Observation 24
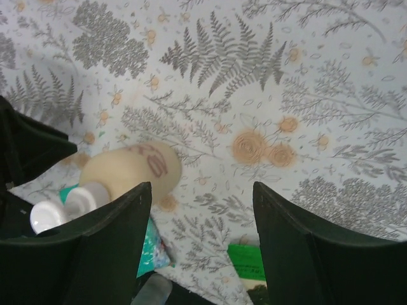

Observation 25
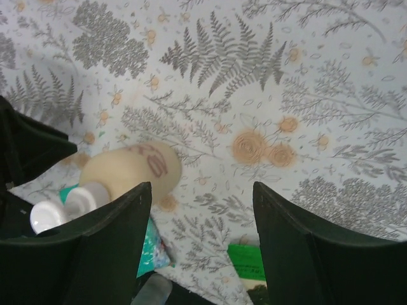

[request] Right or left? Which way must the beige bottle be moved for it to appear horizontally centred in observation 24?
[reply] Right
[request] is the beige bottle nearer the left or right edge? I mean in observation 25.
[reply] Left
